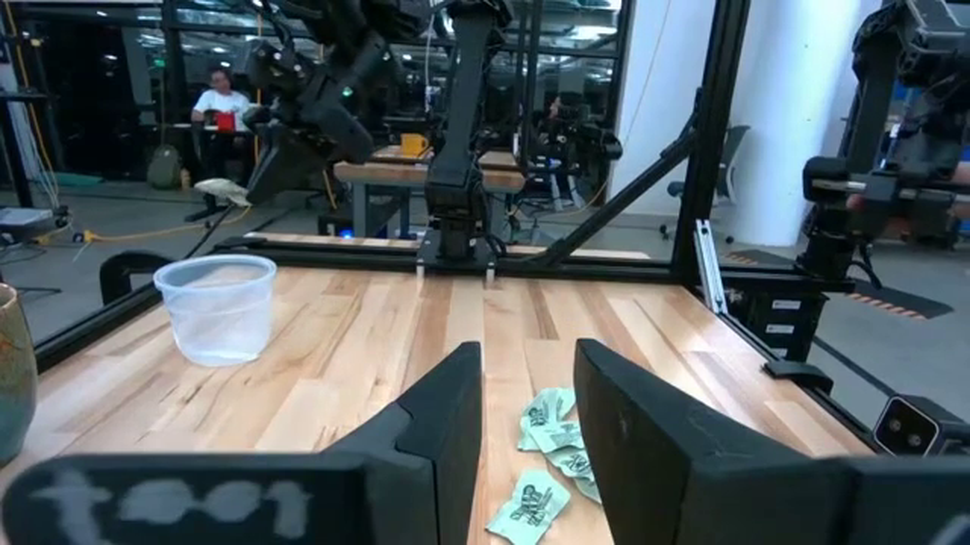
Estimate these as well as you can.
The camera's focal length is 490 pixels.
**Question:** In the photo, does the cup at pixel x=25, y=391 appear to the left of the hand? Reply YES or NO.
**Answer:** YES

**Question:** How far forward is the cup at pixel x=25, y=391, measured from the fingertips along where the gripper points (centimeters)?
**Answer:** 18.5 cm

